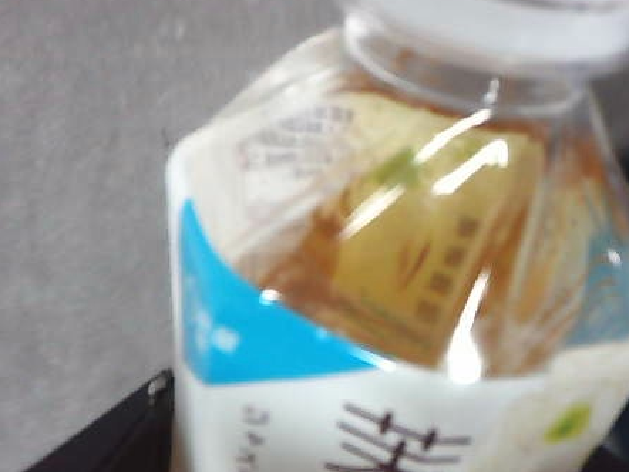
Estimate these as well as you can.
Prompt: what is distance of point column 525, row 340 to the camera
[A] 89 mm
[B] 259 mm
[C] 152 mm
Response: C

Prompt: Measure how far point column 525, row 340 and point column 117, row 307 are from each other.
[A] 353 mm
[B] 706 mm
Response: A

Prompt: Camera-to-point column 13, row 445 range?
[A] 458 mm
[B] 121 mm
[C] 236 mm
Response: A

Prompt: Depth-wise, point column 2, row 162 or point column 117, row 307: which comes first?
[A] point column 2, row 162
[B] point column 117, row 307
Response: B

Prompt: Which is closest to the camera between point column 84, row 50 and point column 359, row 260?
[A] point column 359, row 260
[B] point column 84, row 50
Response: A

